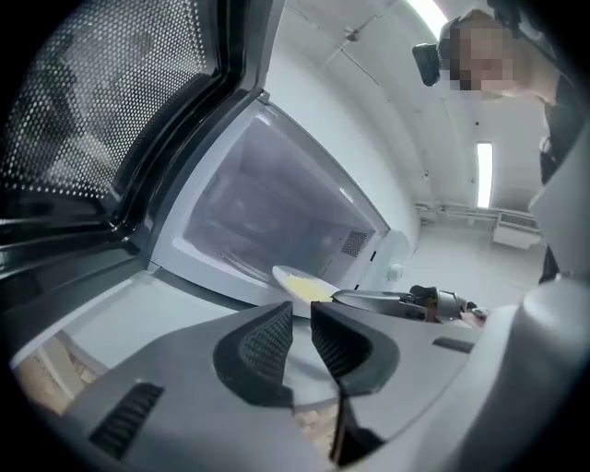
Operator: Is the point at <258, 228> less than 700 mm away from where the picture was taken? Reply YES or NO.
Robot: YES
Operator: how much further is the point at <339, 137> than the point at <346, 290> from the cam
Give it in millimetres.
Robot: Around 1282 mm
Operator: Where along the depth axis is the point at <347, 289>, counting from the camera? Give it in millimetres.
Robot: Around 255 mm
